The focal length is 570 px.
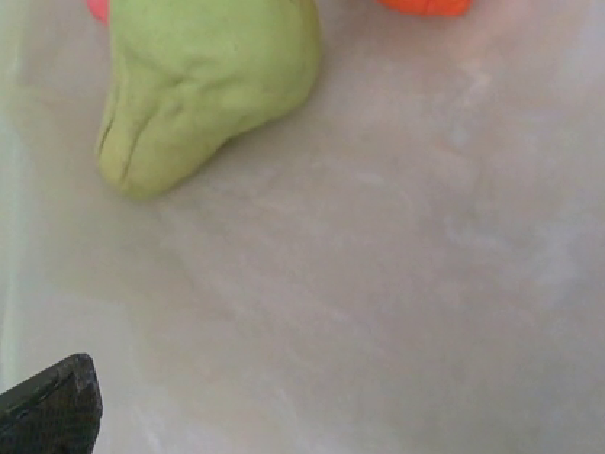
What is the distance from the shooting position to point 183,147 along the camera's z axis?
0.590 ft

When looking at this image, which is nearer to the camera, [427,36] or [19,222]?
[427,36]

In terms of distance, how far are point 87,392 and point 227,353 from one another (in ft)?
0.297

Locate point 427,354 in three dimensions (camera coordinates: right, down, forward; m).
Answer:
(0.037, 0.037, 0.166)

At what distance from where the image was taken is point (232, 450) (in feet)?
0.569

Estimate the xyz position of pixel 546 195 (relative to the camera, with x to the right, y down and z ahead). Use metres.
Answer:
(0.075, -0.010, 0.170)

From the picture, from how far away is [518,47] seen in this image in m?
0.185

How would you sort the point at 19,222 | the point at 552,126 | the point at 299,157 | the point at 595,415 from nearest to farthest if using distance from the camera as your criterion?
the point at 595,415 < the point at 552,126 < the point at 299,157 < the point at 19,222

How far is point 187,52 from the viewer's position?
0.154 meters

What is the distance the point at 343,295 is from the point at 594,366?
0.244 feet

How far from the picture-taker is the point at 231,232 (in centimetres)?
19.3

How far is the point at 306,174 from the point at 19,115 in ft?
0.401

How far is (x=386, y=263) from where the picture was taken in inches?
6.96

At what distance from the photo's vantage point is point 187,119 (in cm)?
17.0

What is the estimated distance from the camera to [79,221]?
21.0 cm

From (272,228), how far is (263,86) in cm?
4.8

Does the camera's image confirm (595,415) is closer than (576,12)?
Yes

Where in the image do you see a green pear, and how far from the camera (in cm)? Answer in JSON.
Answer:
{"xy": [202, 42], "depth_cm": 15.4}
